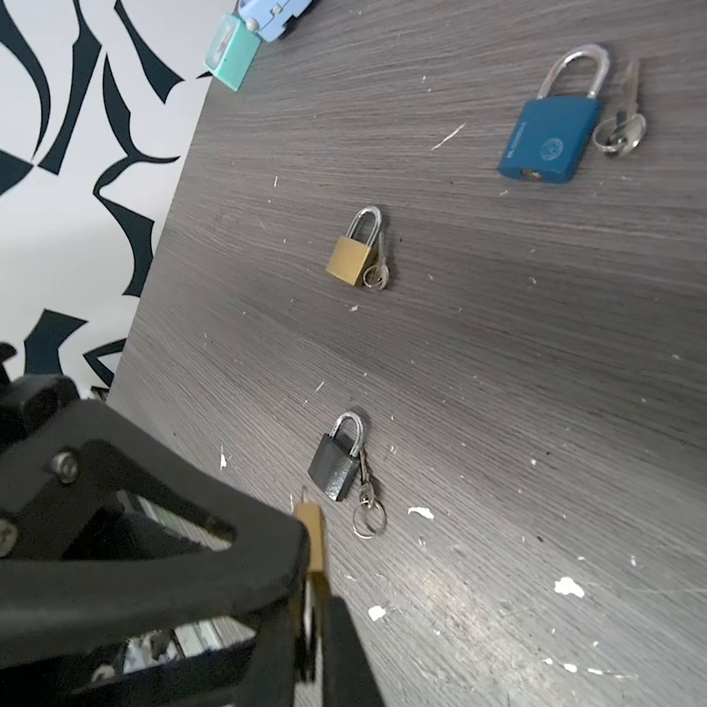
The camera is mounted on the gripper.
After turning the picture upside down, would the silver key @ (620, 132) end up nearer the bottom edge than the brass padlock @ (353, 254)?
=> Yes.
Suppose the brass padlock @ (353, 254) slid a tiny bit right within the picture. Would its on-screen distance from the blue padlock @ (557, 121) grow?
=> No.
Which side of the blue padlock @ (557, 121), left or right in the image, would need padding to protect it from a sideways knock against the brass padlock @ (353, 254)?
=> Left.
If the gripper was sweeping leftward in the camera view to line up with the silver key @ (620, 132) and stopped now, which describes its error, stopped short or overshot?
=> Overshot.
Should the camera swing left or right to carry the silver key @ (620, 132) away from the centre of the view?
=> Left.
